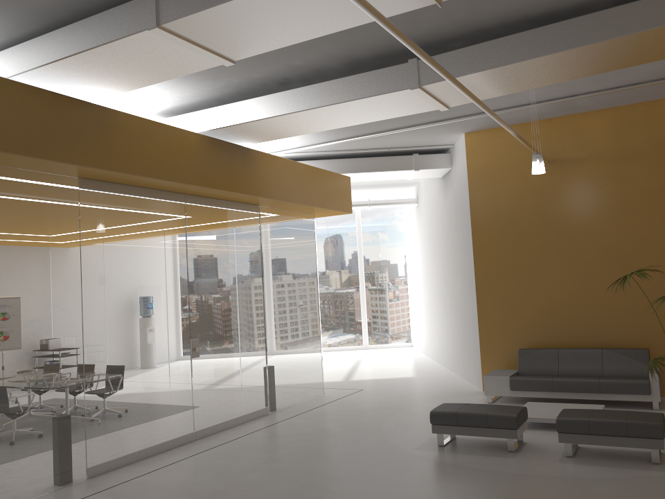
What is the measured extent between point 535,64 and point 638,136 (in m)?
4.26

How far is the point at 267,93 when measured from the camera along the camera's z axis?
8.05 m

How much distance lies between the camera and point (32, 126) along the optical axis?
580 centimetres

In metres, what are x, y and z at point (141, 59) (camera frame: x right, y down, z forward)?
(-1.77, -1.76, 5.67)

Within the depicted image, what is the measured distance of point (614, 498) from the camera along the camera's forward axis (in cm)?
522

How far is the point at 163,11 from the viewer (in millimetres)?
4950

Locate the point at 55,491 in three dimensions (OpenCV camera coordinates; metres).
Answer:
(-2.82, 2.46, 6.23)

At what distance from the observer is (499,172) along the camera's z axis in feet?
34.6

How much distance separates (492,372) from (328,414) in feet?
8.93

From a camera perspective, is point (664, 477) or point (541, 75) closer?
point (664, 477)

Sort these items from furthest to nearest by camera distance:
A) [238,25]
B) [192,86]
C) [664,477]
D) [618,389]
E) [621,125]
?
[621,125]
[618,389]
[192,86]
[664,477]
[238,25]

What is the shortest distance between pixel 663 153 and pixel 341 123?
201 inches

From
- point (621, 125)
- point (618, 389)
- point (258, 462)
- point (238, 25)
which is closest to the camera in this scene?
point (238, 25)

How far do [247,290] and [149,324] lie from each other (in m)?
2.07

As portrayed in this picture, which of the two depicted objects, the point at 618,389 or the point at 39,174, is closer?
the point at 39,174

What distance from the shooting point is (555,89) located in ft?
28.3

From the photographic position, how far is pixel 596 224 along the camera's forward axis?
9784 mm

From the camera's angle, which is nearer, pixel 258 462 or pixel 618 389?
pixel 258 462

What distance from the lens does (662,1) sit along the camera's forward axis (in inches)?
217

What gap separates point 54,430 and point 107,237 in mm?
2175

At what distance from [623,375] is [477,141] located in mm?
4457

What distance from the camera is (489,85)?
6769 mm

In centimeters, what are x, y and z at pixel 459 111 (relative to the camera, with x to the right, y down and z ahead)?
(195, -212, 944)
